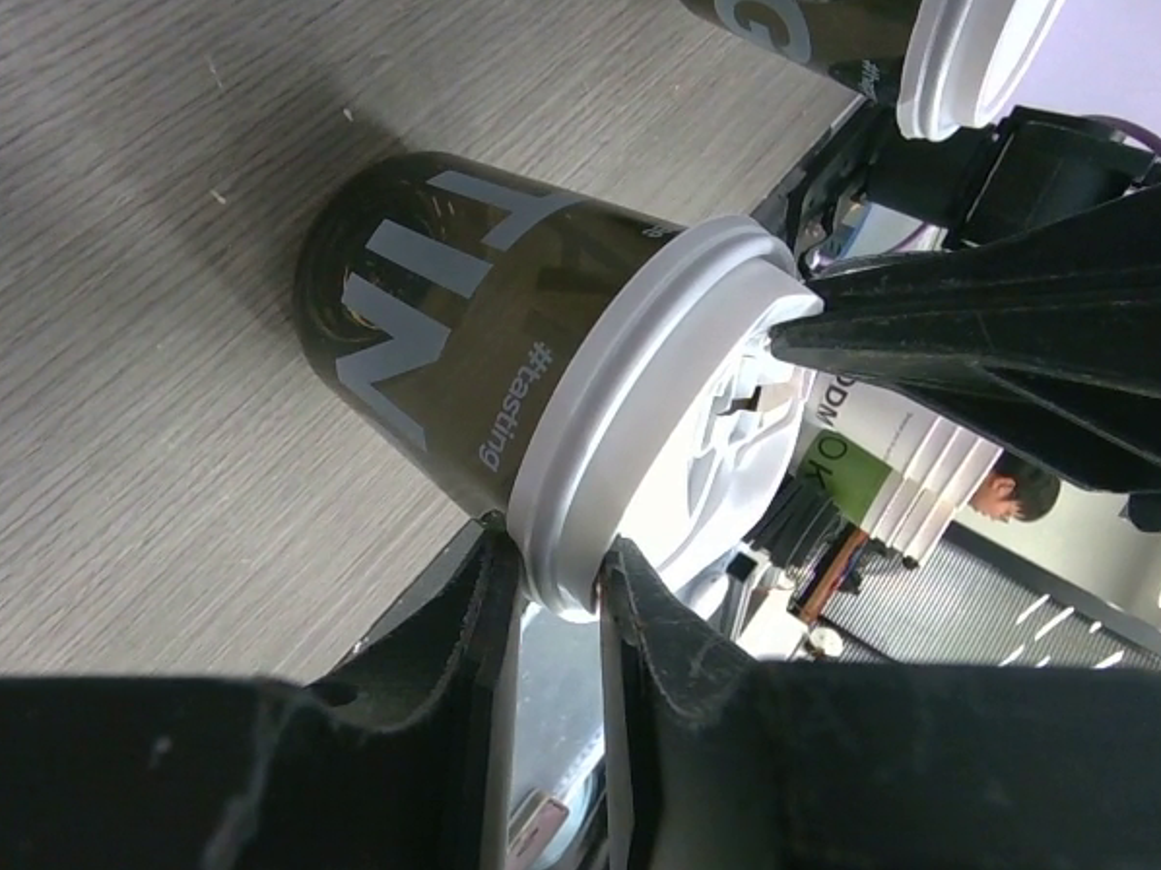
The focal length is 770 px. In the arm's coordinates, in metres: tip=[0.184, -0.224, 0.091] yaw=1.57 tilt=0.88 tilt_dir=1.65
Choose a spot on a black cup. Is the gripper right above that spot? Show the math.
Black cup: pixel (455, 276)
Where the gripper would land: (338, 395)
Error right in the picture ~ 0.013 m
Error up in the picture ~ 0.038 m
Picture right, in the arm's axes = (cos(yaw), sin(yaw)) = (cos(1.57), sin(1.57)) = (0.001, 1.000)
Picture up, in the arm's axes = (-sin(yaw), cos(yaw)) = (-1.000, 0.001)
Move = error right * picture right + error up * picture up = 0.013 * (0.001, 1.000) + 0.038 * (-1.000, 0.001) = (-0.038, 0.013) m
Goal = tip + move = (0.184, -0.224) + (-0.038, 0.013) = (0.146, -0.211) m
Length of the move = sqrt((-0.038)**2 + 0.013**2) = 0.040 m
Lined up (within 0.02 m)? 0.040 >= 0.02, so no
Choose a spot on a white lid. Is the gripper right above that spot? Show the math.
White lid: pixel (631, 432)
Where the gripper would land: (338, 395)
Error right in the picture ~ 0.004 m
Error up in the picture ~ 0.035 m (measured in the arm's xy plane; from this camera angle, the point appears below the landing spot)
Picture right, in the arm's axes = (cos(yaw), sin(yaw)) = (cos(1.57), sin(1.57)) = (0.001, 1.000)
Picture up, in the arm's axes = (-sin(yaw), cos(yaw)) = (-1.000, 0.001)
Move = error right * picture right + error up * picture up = 0.004 * (0.001, 1.000) + 0.035 * (-1.000, 0.001) = (-0.035, 0.004) m
Goal = tip + move = (0.184, -0.224) + (-0.035, 0.004) = (0.149, -0.220) m
Length of the move = sqrt((-0.035)**2 + 0.004**2) = 0.035 m
Lined up (within 0.02 m)? 0.035 >= 0.02, so no
